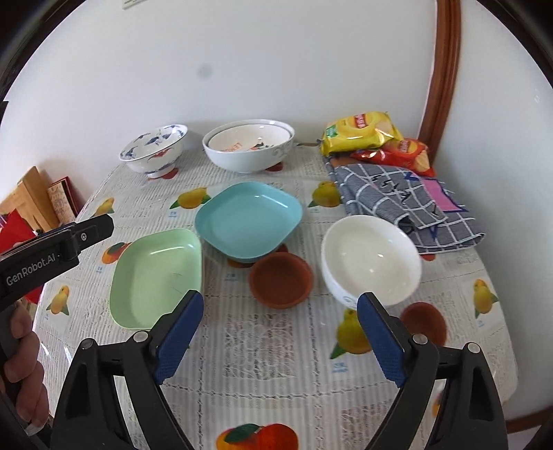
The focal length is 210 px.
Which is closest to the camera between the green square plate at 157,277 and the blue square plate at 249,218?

The green square plate.

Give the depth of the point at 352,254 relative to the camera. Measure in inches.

Roughly 10.4 inches.

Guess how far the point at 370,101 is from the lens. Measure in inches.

Roughly 18.3 inches.

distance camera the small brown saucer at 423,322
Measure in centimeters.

Roughly 20.1 centimeters.

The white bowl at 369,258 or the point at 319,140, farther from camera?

The point at 319,140.

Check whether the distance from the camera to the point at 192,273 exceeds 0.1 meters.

Yes.

